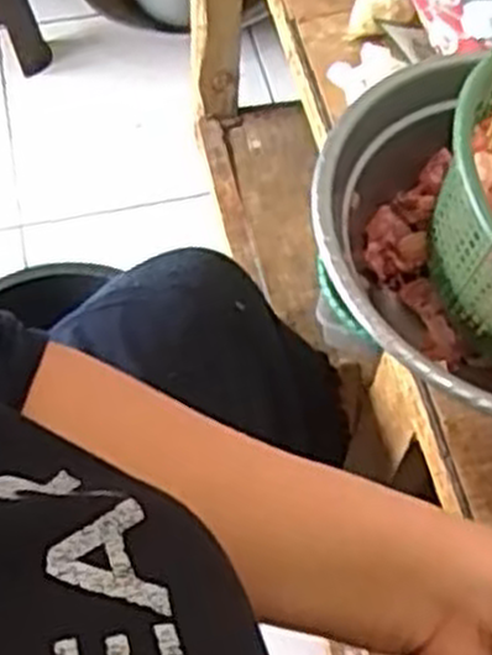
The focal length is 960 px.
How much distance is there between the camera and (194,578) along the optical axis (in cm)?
26.4

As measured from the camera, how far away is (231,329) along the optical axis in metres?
0.646

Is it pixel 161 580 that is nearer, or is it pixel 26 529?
pixel 26 529

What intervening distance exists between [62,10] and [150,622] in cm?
154.3

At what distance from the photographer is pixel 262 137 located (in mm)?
1304

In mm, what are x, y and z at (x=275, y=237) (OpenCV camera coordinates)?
(38, -116, 1223)

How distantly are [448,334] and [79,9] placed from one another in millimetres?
1283

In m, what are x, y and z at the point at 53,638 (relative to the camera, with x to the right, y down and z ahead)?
(-0.043, 0.070, 0.224)

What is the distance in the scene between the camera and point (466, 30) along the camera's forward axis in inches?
24.25

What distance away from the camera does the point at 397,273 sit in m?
0.555

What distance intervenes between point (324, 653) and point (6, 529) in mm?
865

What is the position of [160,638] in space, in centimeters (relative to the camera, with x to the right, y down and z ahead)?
(-2.1, 7.6, 24.1)

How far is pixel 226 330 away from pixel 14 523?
42.5cm

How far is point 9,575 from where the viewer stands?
0.721ft

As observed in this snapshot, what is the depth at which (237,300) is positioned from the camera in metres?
0.647

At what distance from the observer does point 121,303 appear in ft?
2.070

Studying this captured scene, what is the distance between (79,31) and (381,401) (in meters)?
1.122

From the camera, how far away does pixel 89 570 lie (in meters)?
0.238
